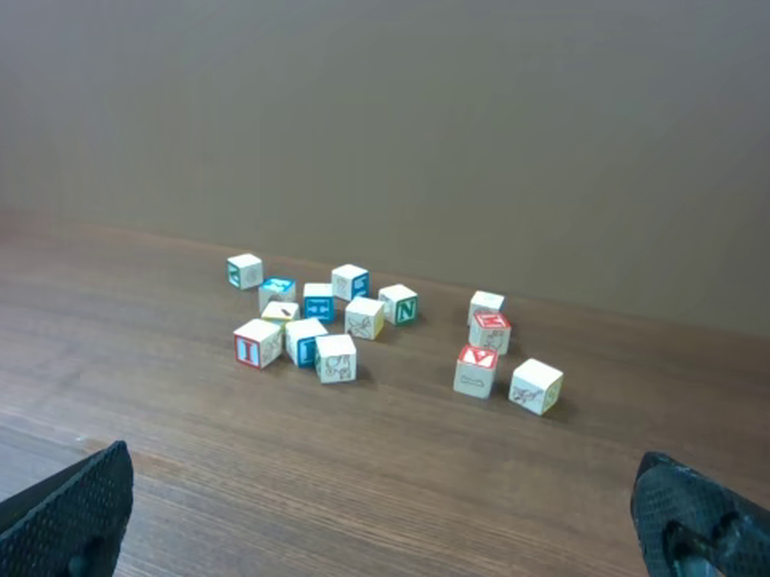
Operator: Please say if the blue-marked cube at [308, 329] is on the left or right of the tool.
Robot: Left
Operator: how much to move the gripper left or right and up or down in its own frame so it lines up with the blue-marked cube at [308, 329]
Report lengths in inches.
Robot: 2.7 in left, 6.2 in down
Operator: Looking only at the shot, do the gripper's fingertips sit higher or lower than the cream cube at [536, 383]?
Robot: Lower
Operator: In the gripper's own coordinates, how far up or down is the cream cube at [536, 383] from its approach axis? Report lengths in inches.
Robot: 6.7 in down
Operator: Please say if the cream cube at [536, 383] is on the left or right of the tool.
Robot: Right
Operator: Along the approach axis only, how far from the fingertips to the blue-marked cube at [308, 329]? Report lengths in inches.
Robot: 13.3 in
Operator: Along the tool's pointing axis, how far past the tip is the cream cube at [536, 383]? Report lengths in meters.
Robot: 0.274 m
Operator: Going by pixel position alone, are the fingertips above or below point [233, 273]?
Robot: Below
